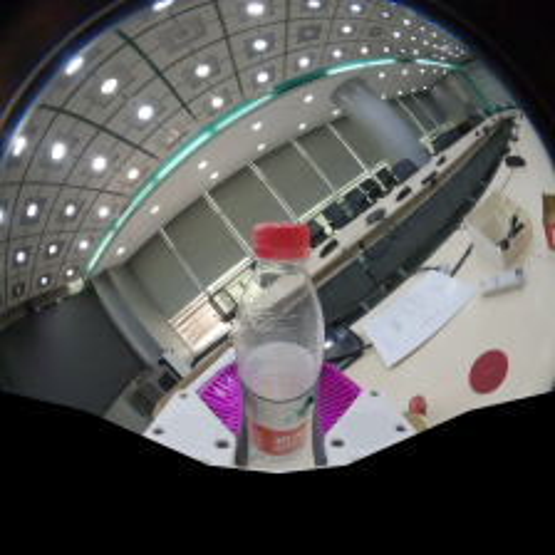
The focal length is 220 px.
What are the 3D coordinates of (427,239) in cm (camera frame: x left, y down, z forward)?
(-178.8, -44.8, 212.6)

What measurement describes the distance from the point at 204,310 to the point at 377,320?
4933 millimetres

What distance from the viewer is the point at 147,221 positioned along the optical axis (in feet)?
12.094

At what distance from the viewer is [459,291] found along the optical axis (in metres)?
0.388

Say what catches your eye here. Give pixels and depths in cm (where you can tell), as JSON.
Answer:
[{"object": "red cap", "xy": [283, 241]}, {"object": "white table", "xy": [434, 358], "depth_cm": 32.2}, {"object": "bottle", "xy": [278, 348]}]

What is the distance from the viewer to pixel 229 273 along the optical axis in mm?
4996

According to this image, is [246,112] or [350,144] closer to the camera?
[246,112]

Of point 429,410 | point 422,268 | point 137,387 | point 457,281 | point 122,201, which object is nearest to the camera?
point 429,410

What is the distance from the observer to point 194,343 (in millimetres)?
5001

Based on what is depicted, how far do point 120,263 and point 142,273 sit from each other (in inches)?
26.23

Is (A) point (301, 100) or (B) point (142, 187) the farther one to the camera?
(A) point (301, 100)

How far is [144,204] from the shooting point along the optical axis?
3.051m

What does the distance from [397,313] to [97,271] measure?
502.7 cm

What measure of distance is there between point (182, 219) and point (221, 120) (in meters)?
2.725

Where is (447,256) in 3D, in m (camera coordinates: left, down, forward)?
(-0.556, -0.066, 0.549)

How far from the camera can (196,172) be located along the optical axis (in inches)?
136.95

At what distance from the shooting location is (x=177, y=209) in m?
4.351

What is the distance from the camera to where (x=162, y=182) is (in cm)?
289.9
